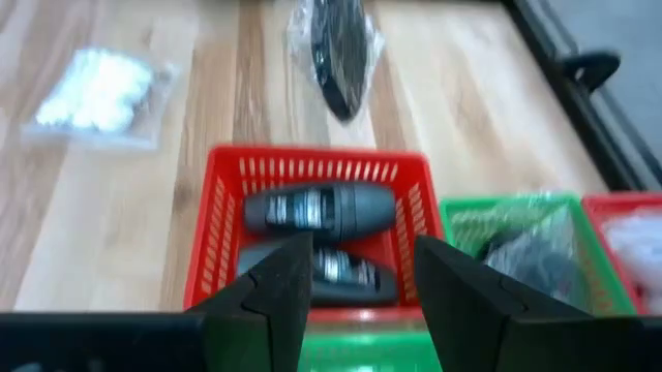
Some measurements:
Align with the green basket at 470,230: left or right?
Right
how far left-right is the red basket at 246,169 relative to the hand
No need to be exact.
Left 7 cm
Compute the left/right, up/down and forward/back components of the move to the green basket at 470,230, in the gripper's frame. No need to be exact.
Right 8 cm / down 5 cm / forward 11 cm
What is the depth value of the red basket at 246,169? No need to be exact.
24 cm
